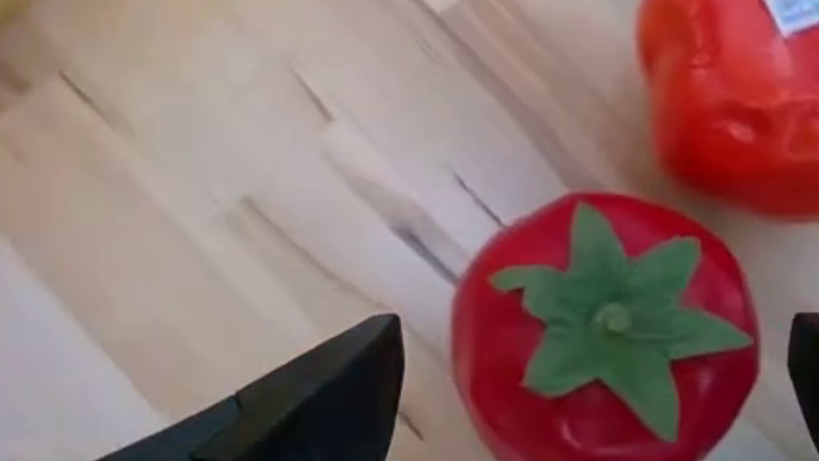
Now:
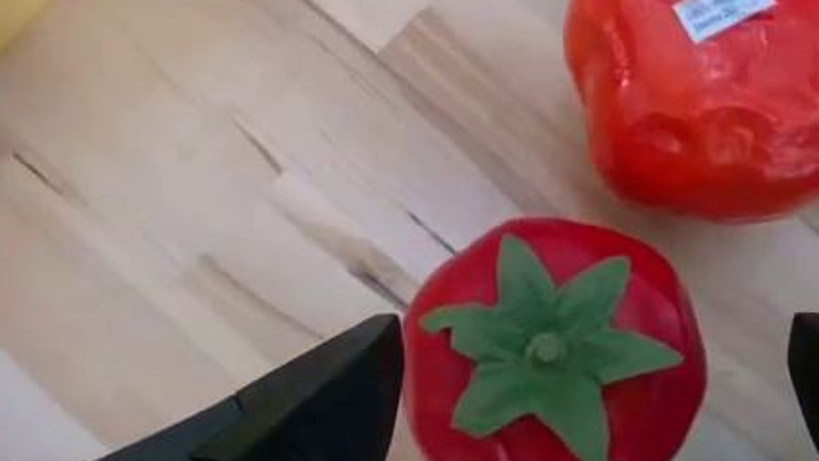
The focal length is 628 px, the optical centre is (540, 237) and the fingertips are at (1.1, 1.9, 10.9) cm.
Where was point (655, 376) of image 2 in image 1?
[720, 356]
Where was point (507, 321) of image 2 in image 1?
[578, 287]
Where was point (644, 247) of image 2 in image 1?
[707, 233]
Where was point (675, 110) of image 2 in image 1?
[753, 99]
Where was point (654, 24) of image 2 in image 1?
[740, 12]
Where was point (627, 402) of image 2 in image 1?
[690, 379]
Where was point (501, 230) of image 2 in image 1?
[572, 199]
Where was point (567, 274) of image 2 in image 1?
[639, 248]
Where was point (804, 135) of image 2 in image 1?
out of view
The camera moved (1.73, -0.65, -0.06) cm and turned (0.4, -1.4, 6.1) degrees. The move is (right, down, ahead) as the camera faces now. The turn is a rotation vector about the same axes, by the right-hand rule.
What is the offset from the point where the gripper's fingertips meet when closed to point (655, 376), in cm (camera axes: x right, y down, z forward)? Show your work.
In image 1: (720, 356)
Lens distortion: small
With the camera's turn undone = (720, 356) rotated by (-0.4, 1.4, -6.1) degrees = (749, 341)
Disparity in x = 749 - 655 = 94 px
Pixels from centre = 749 - 540 = 209 px
Depth = (focal length · move right - pixels from centre · move ahead) / disparity = (628 · 1.73 - 209 · (-0.06)) / 94 = (1086.44 - (-12.54)) / 94 = 1098.98 / 94 = 11.7 cm
Right of the camera = (x - centre x) · depth / focal length = (655 - 540) · 11.7 / 628 = 2.1 cm
Down from the camera = (y - centre y) · depth / focal length = (376 - 237) · 11.7 / 628 = 2.6 cm
From the fingertips = (right, down, depth) - fingertips = (2.1, 2.6, 11.7) - (1.1, 1.9, 10.9) = (1.0, 0.7, 0.8) cm
Is that point where the fingertips would close? yes
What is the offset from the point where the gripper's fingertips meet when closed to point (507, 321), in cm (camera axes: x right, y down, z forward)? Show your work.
In image 1: (578, 287)
Lens distortion: small
With the camera's turn undone = (578, 287) rotated by (-0.4, 1.4, -6.1) degrees = (599, 286)
Disparity in x = 599 - 507 = 92 px
Pixels from centre = 599 - 540 = 59 px
Depth = (focal length · move right - pixels from centre · move ahead) / disparity = (628 · 1.73 - 59 · (-0.06)) / 92 = (1086.44 - (-3.54)) / 92 = 1089.98 / 92 = 11.8 cm
Right of the camera = (x - centre x) · depth / focal length = (507 - 540) · 11.8 / 628 = -0.6 cm
Down from the camera = (y - centre y) · depth / focal length = (321 - 237) · 11.8 / 628 = 1.6 cm
From the fingertips = (right, down, depth) - fingertips = (-0.6, 1.6, 11.8) - (1.1, 1.9, 10.9) = (-1.7, -0.3, 0.9) cm
Is that point where the fingertips would close? maybe
